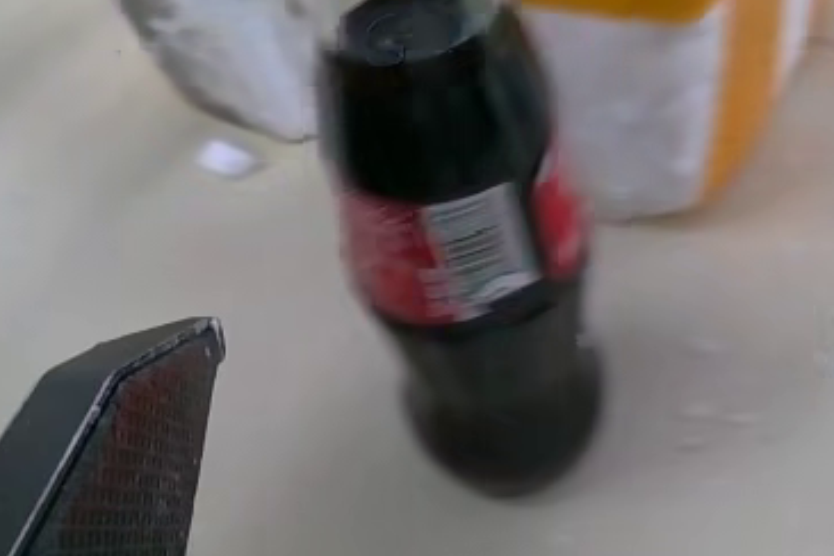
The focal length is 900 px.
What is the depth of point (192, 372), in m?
0.093
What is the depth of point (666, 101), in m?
0.239
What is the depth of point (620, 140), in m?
0.254
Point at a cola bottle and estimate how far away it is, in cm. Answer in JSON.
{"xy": [465, 242], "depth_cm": 17.2}
